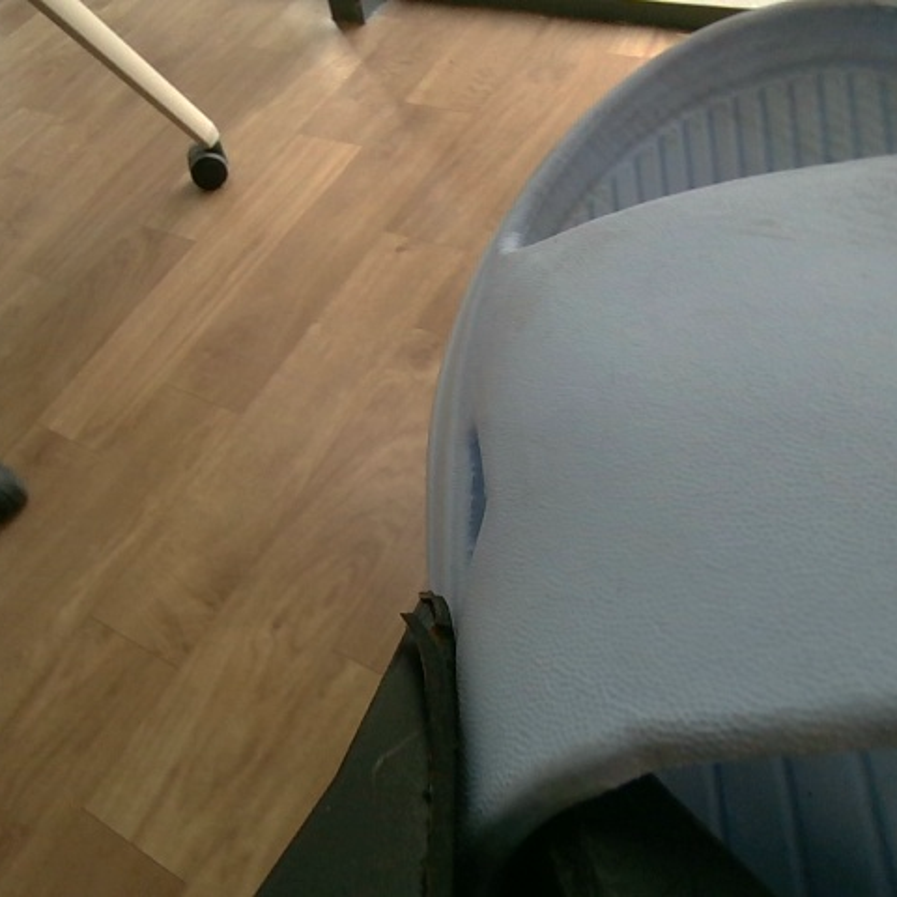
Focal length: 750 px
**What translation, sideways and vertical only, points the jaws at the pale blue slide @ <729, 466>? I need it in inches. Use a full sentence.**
Before approaching the pale blue slide @ <729, 466>, the arm must first move 0.8 inches right and 1.4 inches up.

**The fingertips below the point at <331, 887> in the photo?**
No.

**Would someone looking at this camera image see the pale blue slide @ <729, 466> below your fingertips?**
No.

